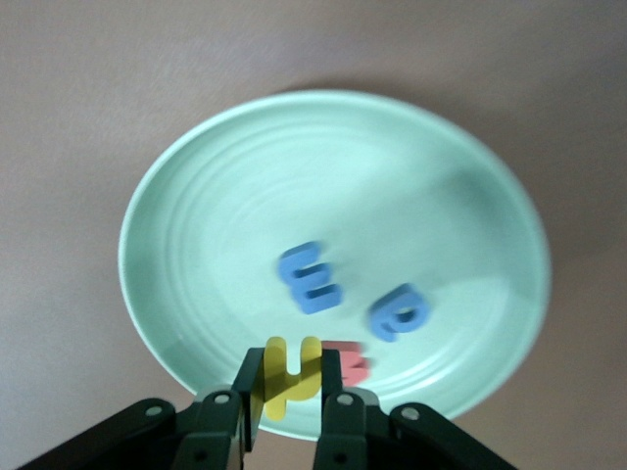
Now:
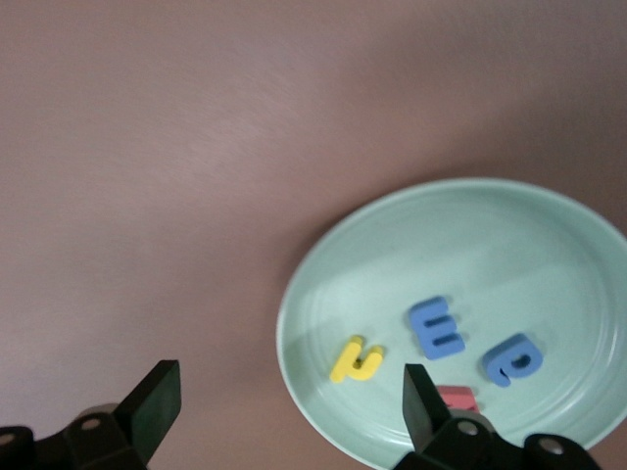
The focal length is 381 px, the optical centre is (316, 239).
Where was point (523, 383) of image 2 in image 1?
[412, 337]
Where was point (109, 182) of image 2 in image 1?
out of view
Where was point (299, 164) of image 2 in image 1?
[125, 78]
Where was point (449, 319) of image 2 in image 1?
[324, 269]
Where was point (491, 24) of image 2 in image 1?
out of view
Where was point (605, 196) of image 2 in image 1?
[501, 118]
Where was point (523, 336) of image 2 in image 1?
[409, 287]
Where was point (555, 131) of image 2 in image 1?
[438, 30]
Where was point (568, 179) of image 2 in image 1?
[456, 96]
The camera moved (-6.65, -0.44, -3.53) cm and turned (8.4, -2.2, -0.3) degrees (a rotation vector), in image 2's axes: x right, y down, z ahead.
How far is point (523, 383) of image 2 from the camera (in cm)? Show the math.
Same point in image 1: (412, 337)
Lens distortion: small
Without the rotation = (412, 337) rotated by (-8.4, 2.2, 0.3) degrees = (432, 401)
Disparity in x = 432 - 523 = -91 px
Pixels from centre = 432 - 316 = 116 px
Depth = (focal length × move right - pixels from centre × move ahead) / disparity = (381 × (-6.65) - 116 × (-3.53)) / (-91) = (-2533.65 - (-409.48)) / (-91) = -2124.17 / (-91) = 23.3 cm
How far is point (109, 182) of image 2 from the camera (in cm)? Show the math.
Same point in image 1: out of view, so can't triangulate
Depth by eye ≈ 23.0 cm
